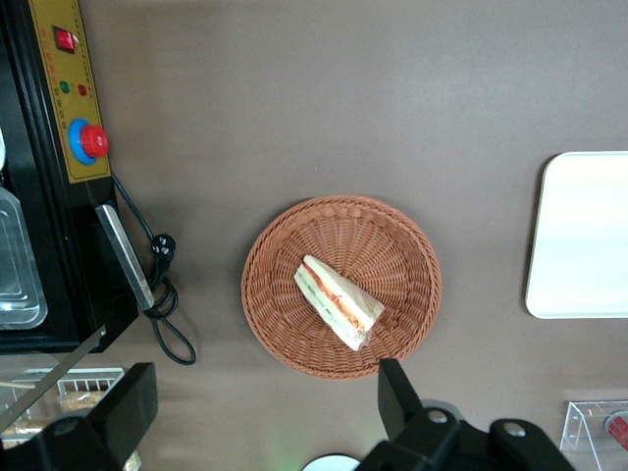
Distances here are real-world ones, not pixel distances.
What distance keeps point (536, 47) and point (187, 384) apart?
0.753m

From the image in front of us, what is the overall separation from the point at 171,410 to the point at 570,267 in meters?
0.720

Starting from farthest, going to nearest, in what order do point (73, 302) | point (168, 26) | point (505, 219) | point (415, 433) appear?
point (505, 219) > point (168, 26) > point (73, 302) > point (415, 433)

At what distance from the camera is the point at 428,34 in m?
0.515

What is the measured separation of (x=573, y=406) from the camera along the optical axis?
665 millimetres

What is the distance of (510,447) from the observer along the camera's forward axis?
91 mm

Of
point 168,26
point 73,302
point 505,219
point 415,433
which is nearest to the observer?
point 415,433

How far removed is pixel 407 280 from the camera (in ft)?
1.950

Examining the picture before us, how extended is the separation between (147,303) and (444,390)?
1.677 ft

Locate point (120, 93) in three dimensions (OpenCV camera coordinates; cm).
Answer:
(-27.9, -20.9, 53.8)

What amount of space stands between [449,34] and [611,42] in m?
0.219

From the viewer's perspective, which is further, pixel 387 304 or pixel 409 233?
pixel 387 304

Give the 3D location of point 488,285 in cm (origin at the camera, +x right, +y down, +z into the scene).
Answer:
(27.7, 7.2, 61.3)

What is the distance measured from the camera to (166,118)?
1.793ft

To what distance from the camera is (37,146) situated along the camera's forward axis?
428 millimetres

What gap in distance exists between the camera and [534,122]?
544 millimetres

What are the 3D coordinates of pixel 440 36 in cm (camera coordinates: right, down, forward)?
(16.8, -27.8, 51.6)

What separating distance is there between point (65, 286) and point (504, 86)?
0.640 metres

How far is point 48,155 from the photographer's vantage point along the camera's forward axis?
0.435m

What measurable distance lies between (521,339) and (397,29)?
1.721 ft

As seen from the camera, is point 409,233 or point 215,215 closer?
point 409,233

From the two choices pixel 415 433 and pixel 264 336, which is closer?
pixel 415 433

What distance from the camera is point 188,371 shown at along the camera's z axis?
2.162 feet
